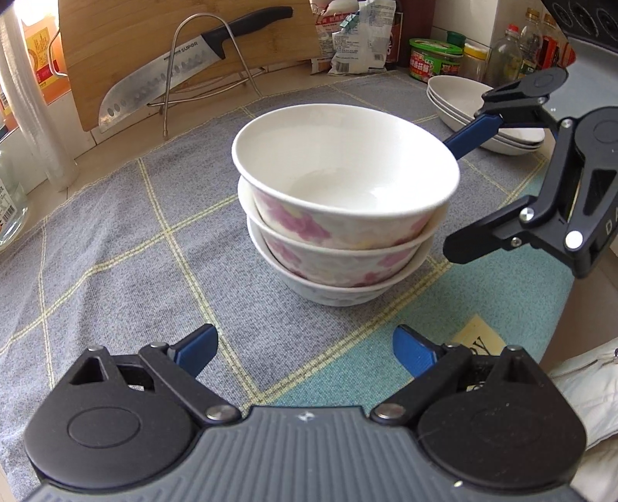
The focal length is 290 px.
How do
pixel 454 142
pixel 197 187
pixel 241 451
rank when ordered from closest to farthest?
pixel 241 451, pixel 454 142, pixel 197 187

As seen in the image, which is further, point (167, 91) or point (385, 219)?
point (167, 91)

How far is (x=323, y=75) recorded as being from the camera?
1.416 ft

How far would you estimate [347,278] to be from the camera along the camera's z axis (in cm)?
13.0

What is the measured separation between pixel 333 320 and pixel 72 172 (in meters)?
0.383

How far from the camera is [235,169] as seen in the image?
26.6cm

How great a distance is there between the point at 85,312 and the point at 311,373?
18.1cm

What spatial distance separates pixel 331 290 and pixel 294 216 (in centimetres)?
4.5

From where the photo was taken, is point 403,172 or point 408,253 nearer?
point 408,253

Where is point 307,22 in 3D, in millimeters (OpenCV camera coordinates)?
(3, -350, 320)

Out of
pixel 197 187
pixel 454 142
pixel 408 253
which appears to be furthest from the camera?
pixel 197 187

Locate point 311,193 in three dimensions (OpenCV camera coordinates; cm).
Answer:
(0.4, -4.1, 17.7)

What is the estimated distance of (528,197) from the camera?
9.3 centimetres

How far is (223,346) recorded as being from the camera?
0.169 meters

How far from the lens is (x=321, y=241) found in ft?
0.365

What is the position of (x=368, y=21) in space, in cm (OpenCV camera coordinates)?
(10.7, -40.6, 35.6)

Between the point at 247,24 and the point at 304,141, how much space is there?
264 millimetres

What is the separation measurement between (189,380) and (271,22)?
414 mm

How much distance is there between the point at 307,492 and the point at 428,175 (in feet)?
0.492

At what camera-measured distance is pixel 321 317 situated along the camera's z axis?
0.592 feet

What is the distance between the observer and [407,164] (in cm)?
15.8

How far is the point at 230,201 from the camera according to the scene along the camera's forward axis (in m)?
0.242

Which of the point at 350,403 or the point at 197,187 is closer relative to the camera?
the point at 350,403
